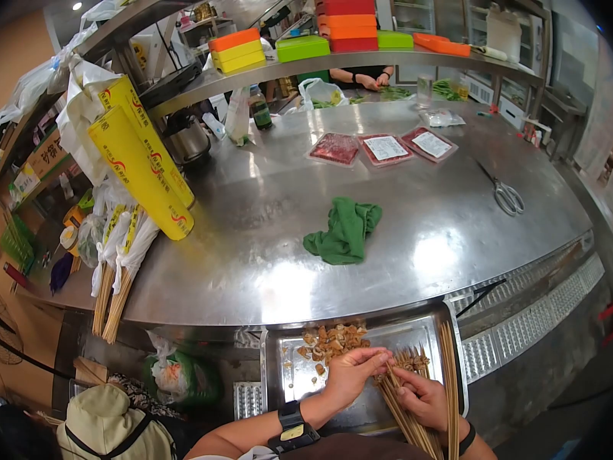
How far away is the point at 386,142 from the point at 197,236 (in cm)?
59.3

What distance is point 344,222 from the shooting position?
42.7 centimetres

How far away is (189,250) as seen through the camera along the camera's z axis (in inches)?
20.94

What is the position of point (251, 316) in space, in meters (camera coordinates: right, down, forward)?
(-0.101, 0.160, 0.407)

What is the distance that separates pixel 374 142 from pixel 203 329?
908 mm

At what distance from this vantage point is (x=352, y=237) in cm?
42.3

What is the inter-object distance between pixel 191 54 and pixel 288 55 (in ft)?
10.610

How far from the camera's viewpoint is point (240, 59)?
0.466m

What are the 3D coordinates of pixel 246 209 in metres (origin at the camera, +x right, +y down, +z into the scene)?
(-0.149, -0.051, 0.577)

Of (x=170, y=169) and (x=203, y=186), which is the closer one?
(x=170, y=169)

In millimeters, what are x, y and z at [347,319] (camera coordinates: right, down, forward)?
(84, 181, 451)

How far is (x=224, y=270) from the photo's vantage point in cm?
47.5

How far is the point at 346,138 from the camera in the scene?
0.667 metres

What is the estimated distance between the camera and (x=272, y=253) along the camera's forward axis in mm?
483

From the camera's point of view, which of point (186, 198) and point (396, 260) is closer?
point (396, 260)

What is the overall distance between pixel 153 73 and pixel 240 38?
44.1 centimetres

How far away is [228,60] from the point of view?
457 mm

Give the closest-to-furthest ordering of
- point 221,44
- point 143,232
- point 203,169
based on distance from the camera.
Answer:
point 221,44 < point 143,232 < point 203,169

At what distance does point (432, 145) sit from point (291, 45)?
483 mm

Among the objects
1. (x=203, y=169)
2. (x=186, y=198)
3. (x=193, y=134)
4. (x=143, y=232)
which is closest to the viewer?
(x=143, y=232)

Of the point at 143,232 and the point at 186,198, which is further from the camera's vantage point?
the point at 186,198

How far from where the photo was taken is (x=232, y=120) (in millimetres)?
788

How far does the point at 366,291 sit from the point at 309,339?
0.157m
